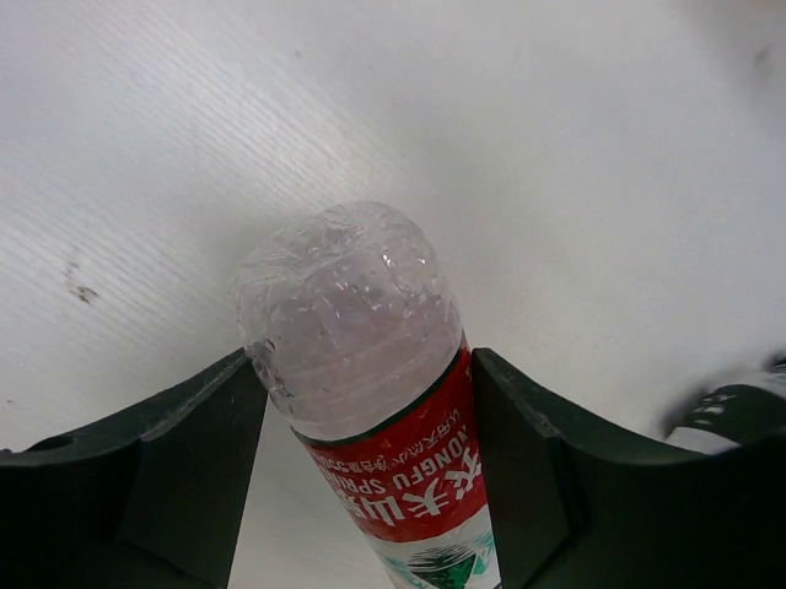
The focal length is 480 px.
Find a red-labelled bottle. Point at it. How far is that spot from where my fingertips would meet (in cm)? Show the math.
Where the fingertips would meet: pixel (370, 357), depth ≈ 14.9 cm
Red-labelled bottle: pixel (375, 382), depth ≈ 11.9 cm
Forward = object depth - fingertip depth = 11.9 - 14.9 = -3.0 cm
Right of the fingertips ≈ 0.2 cm
Down from the fingertips ≈ 0.3 cm
Total distance = √(forward² + right² + down²) = √((-3.0)² + 0.2² + 0.3²) = 3.0 cm
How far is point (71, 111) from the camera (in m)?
0.175
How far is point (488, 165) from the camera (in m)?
0.222
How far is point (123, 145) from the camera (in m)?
0.181
